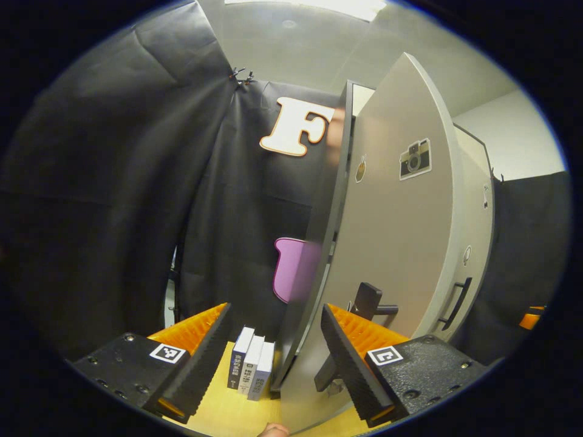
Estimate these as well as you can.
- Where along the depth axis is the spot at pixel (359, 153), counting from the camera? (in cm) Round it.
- Close to 32 cm.
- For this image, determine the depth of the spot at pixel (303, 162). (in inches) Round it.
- About 27 in from the camera.
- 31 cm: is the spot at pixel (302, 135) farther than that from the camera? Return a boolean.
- true
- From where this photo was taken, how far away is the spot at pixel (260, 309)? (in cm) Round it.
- That's 66 cm.
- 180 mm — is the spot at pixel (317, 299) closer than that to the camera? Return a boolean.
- false
